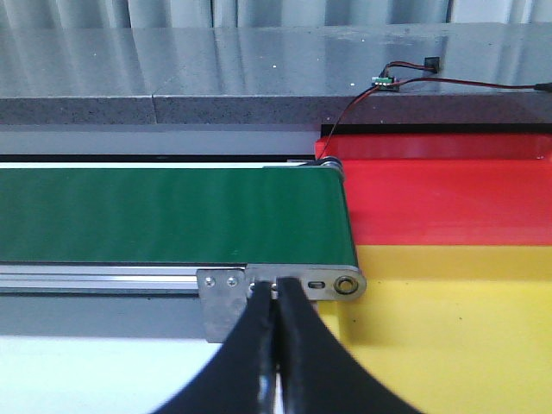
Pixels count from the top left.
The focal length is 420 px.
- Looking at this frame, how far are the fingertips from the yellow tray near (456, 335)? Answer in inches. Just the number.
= 9.5
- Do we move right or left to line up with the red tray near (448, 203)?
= right
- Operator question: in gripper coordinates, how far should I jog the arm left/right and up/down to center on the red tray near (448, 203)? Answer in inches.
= right 7.5, down 3.9
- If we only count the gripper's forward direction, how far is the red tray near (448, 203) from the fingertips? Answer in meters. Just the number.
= 0.335
